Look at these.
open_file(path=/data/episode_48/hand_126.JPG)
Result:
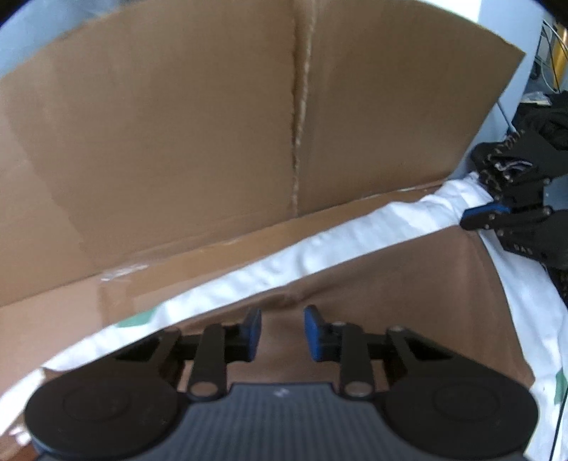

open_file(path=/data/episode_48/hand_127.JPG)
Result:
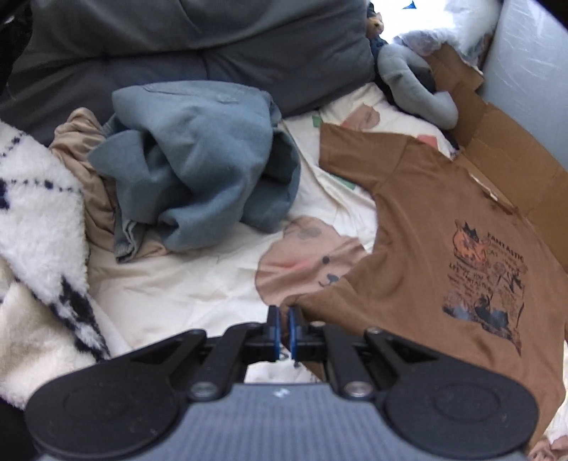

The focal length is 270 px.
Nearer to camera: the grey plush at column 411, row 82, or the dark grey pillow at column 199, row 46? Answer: dark grey pillow
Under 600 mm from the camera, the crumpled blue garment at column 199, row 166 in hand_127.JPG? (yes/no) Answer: yes
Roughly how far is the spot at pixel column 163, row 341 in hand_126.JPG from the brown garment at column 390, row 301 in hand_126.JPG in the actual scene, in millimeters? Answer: 150
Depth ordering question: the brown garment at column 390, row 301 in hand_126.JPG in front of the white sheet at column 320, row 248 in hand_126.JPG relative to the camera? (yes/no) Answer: yes
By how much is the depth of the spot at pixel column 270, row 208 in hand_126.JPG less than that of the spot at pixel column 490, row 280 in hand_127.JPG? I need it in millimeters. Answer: 118
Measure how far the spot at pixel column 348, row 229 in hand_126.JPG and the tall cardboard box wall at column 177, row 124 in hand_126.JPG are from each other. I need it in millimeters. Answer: 157
